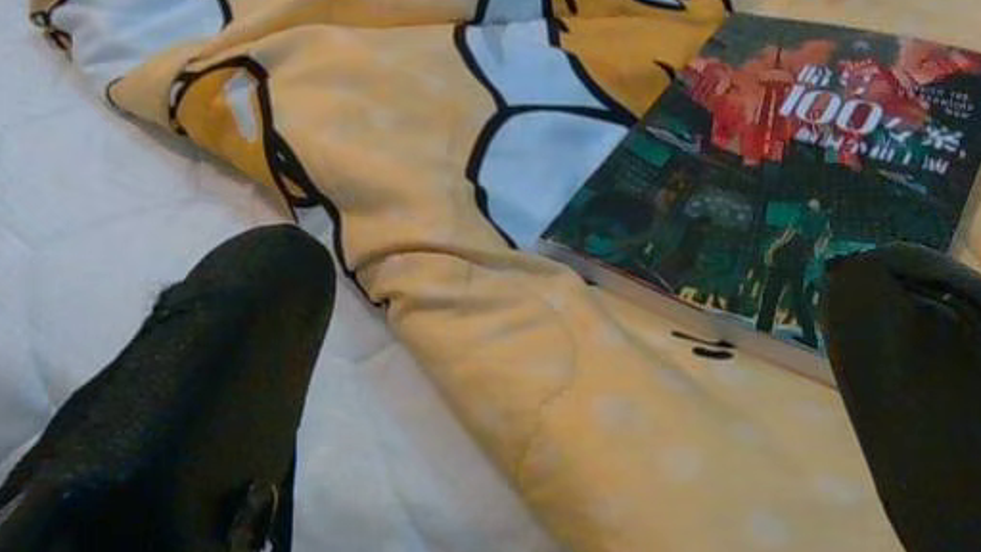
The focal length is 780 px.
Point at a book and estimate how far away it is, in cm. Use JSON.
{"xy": [803, 144], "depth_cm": 33.5}
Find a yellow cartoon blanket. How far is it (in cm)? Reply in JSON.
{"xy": [416, 64], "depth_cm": 36.0}
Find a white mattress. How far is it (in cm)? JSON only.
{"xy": [45, 217], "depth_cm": 38.9}
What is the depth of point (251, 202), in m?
0.37
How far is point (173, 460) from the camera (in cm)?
6.2
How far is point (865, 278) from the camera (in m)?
0.09
